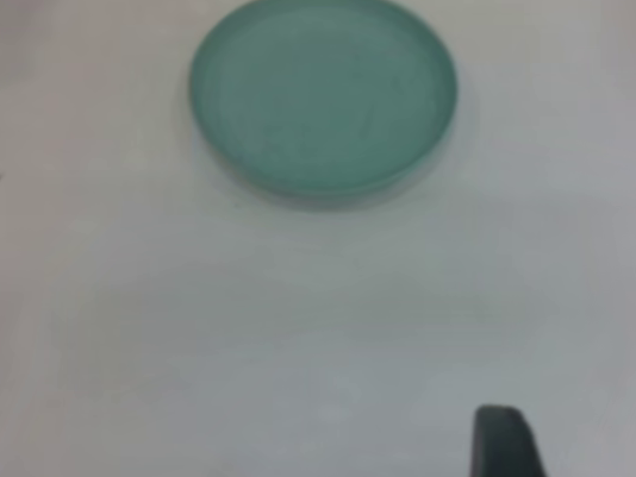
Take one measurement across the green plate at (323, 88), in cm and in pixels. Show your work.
True size ~ 20.0 cm
Edges: (191, 92), (456, 92)
Apparent size = 456 - 191 = 265 px
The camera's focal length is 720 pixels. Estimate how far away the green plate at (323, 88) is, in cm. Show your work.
Distance = focal length * true size / apparent size = 720 * 20.0 / 265 = 54.3 cm
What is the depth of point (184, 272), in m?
0.490
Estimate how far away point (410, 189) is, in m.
0.523
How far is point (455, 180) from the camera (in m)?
0.527
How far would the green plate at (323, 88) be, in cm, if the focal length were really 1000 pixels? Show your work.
Distance = focal length * true size / apparent size = 1000 * 20.0 / 265 = 75.5 cm
